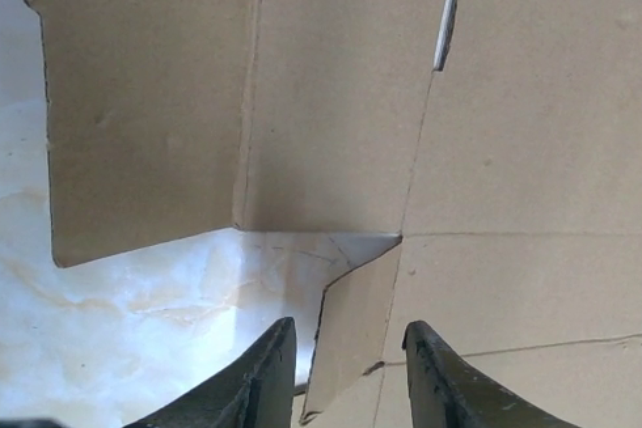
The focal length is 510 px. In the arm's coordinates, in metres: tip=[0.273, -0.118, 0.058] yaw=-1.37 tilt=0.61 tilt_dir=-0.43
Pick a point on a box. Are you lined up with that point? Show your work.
Box: pixel (544, 117)
Where the gripper would land if lowered straight down: (309, 273)
Offset right in the image ≈ 0.099 m
Offset up in the image ≈ 0.052 m
Image right, in the arm's axes = (cos(yaw), sin(yaw)) = (cos(-1.37), sin(-1.37)) = (0.199, -0.980)
Image up, in the arm's axes = (-sin(yaw), cos(yaw)) = (0.980, 0.199)
Move = offset right × image right + offset up × image up = 0.099 × (0.199, -0.980) + 0.052 × (0.980, 0.199) = (0.071, -0.087) m
Target = tip + move = (0.273, -0.118) + (0.071, -0.087) = (0.344, -0.205) m
Length of the move = √(0.071² + (-0.087)²) = 0.112 m
Lined up (within 0.02 m)? 0.112 ≥ 0.02, so no
